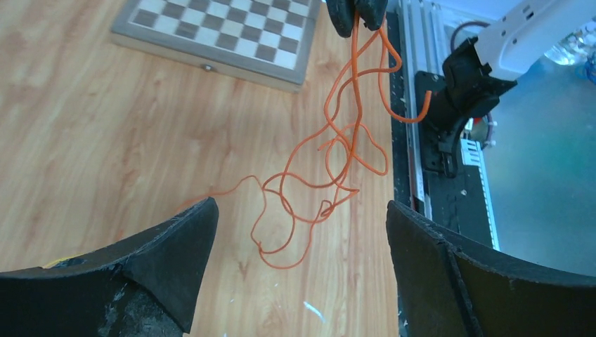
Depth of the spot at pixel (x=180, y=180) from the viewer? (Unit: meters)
about 0.393 m
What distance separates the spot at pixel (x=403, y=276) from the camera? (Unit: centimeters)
about 12.3 cm
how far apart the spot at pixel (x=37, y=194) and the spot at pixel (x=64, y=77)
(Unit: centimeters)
about 16.9 cm
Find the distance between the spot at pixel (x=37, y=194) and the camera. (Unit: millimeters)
about 350 mm
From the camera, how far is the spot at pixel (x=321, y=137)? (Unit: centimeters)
about 46.6 cm
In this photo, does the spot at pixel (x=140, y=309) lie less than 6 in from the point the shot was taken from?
yes
